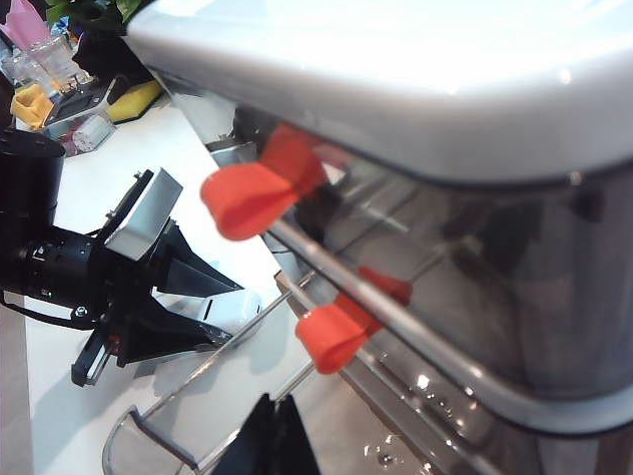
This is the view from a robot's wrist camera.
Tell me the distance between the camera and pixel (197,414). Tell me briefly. 33.4 cm.
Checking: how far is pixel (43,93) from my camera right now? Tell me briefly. Depth: 111.3 cm.
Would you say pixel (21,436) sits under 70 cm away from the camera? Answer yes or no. Yes
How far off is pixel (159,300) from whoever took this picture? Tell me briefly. About 43.1 cm from the camera.
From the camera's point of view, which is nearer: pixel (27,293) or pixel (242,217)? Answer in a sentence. The closer one is pixel (242,217).
